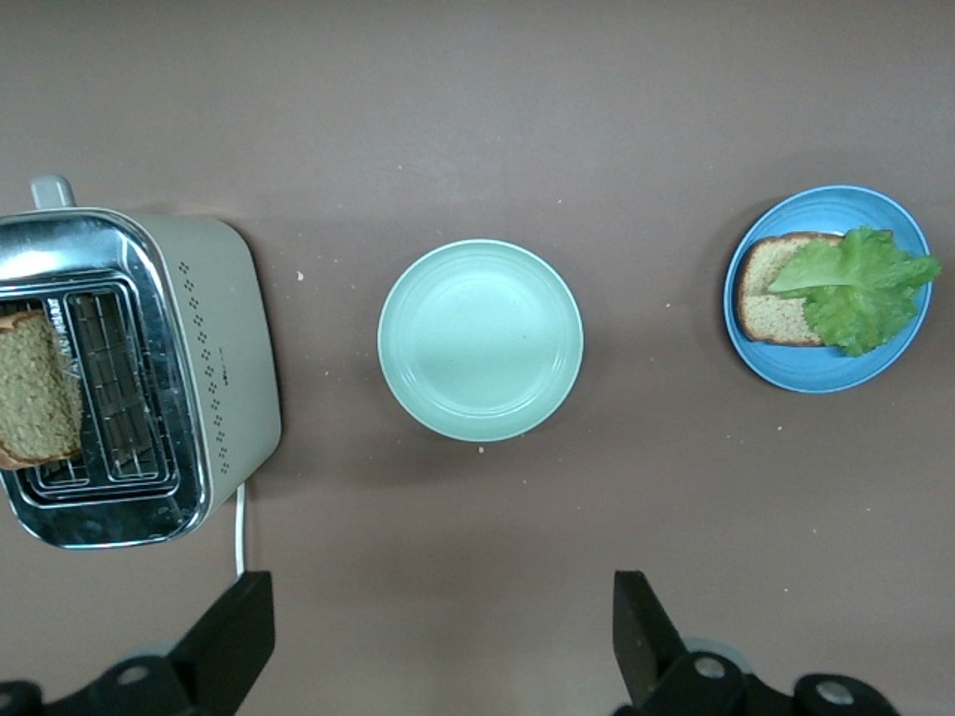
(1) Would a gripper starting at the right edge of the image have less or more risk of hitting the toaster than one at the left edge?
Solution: less
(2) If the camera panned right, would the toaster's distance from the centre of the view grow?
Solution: yes
